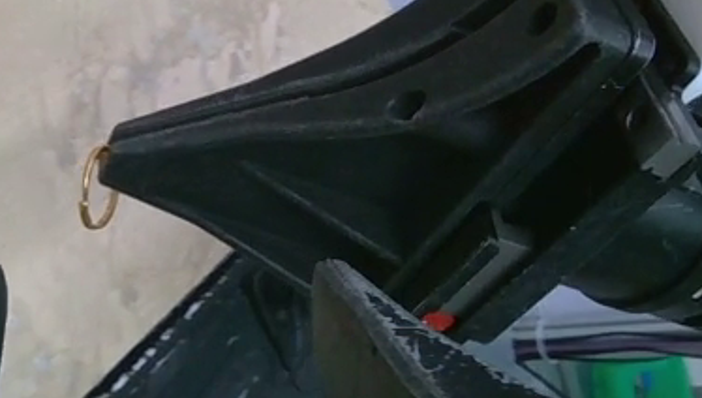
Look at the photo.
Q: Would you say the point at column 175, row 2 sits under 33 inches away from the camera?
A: yes
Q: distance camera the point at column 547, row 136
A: The point at column 547, row 136 has a depth from the camera of 179 millimeters.
